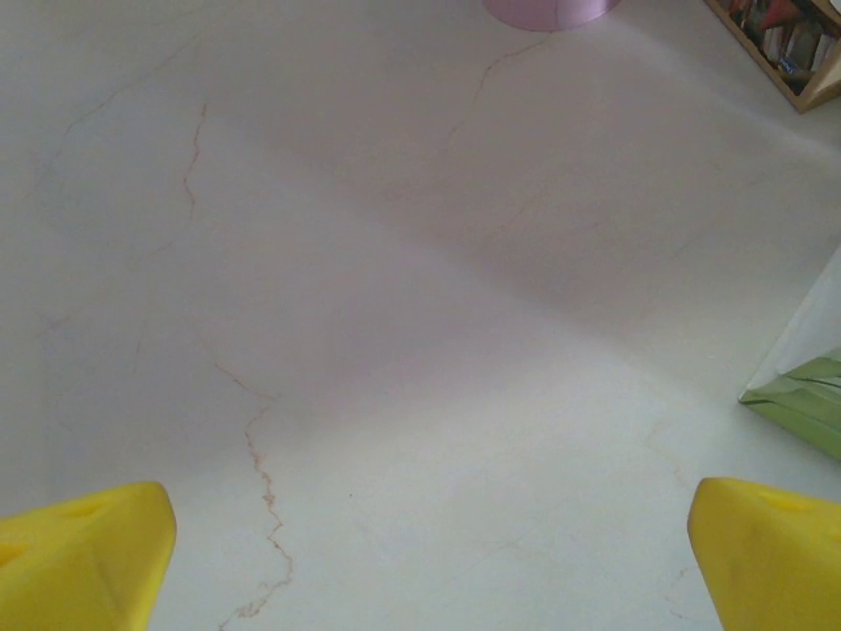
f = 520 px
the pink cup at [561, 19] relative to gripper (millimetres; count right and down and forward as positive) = [83, -100, 297]
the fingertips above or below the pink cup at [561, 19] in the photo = below
